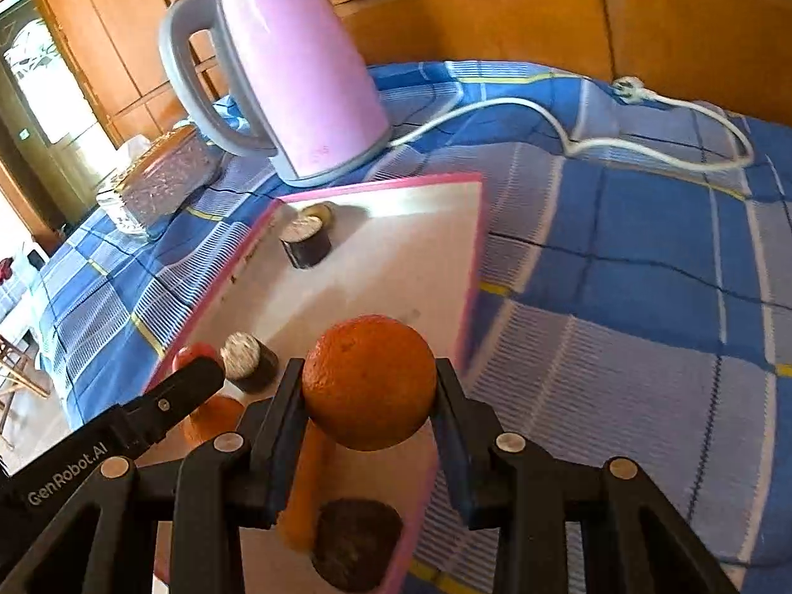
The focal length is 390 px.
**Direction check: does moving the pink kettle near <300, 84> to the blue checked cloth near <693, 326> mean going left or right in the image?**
Right.

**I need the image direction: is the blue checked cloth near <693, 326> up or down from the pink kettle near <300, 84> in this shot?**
Down.

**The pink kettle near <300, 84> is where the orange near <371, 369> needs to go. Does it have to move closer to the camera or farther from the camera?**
Farther.

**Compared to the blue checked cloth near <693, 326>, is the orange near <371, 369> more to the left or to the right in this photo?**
Left.

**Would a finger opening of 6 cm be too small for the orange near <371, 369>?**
No.

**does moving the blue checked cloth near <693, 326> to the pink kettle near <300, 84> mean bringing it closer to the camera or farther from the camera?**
Farther.

